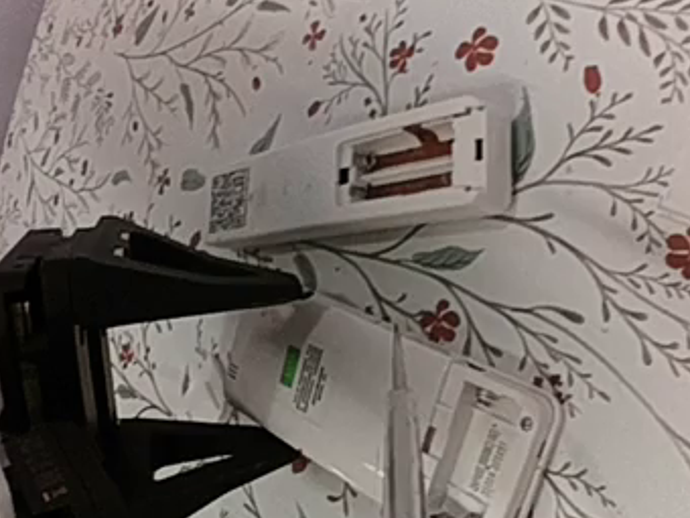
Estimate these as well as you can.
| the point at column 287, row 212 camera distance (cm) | 26.2 |
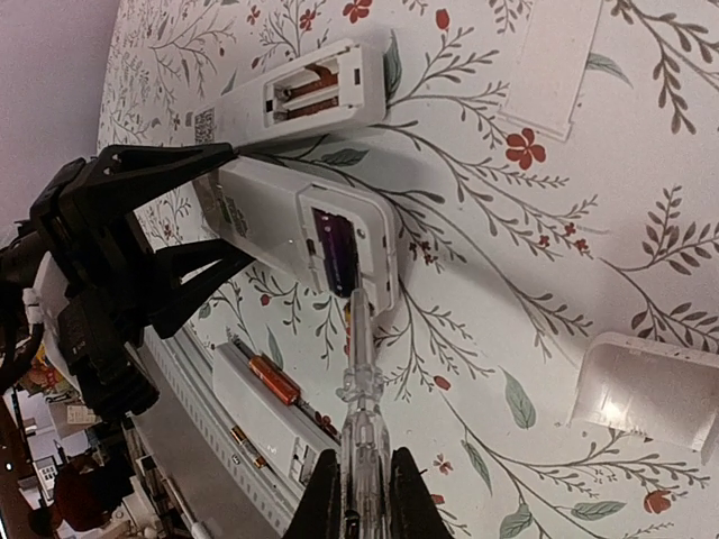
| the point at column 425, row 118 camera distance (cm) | 14.2 |
